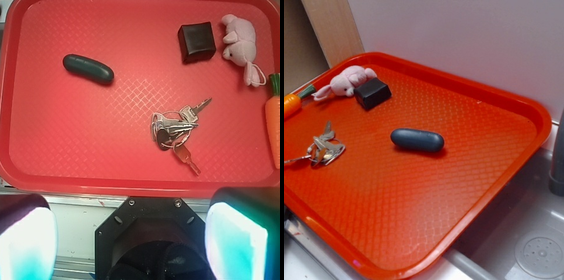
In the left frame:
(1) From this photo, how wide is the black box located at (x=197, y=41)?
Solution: Somewhere near 0.046 m.
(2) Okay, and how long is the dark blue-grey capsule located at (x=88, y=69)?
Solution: I'd guess 0.075 m.
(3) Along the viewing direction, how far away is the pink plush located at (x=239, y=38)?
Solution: It's 0.266 m away.
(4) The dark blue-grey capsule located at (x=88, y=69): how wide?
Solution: That'd be about 0.027 m.
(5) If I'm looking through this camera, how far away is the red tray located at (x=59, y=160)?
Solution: It's about 0.287 m away.
